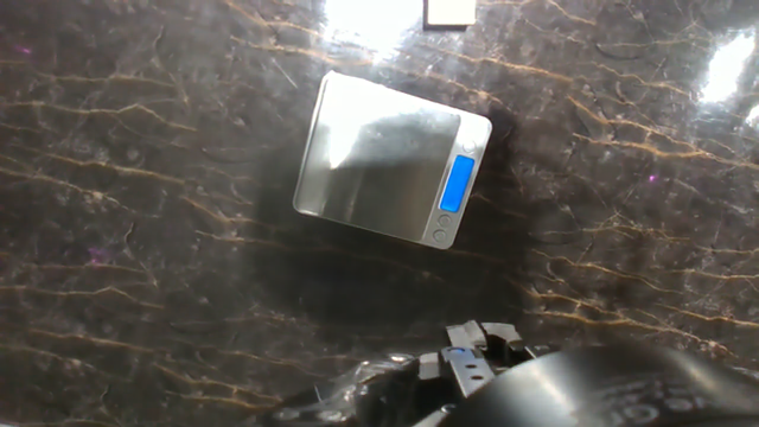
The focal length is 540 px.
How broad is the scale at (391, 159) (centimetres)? 12.9
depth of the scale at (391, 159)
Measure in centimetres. 39.9
